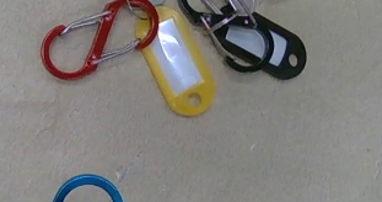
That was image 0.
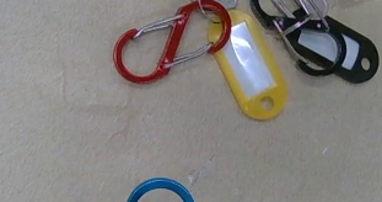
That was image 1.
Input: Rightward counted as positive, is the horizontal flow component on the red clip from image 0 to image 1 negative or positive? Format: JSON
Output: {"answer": "positive"}
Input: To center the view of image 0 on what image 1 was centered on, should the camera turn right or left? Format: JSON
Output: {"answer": "left"}
